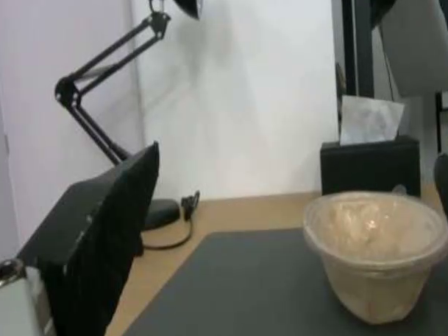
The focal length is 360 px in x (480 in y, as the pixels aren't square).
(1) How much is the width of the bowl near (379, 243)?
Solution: approx. 15.2 cm
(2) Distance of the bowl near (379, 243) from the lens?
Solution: approx. 44.6 cm
